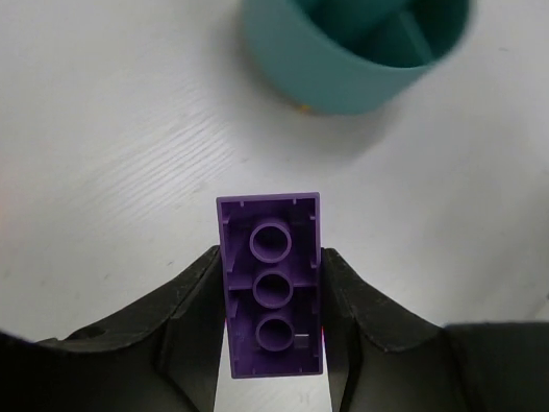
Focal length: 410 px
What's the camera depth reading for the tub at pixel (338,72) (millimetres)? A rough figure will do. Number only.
246
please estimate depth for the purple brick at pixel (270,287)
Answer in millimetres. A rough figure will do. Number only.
140
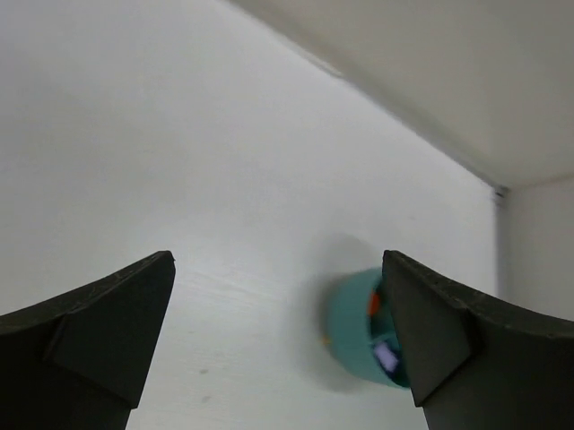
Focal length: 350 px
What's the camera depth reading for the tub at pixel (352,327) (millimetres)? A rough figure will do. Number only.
412
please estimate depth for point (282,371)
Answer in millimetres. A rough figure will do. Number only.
425
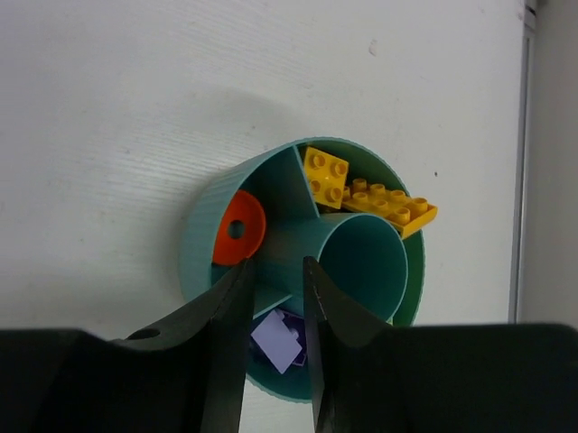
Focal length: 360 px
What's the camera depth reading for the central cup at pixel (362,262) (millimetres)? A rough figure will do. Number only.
221
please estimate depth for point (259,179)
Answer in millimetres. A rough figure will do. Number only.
230
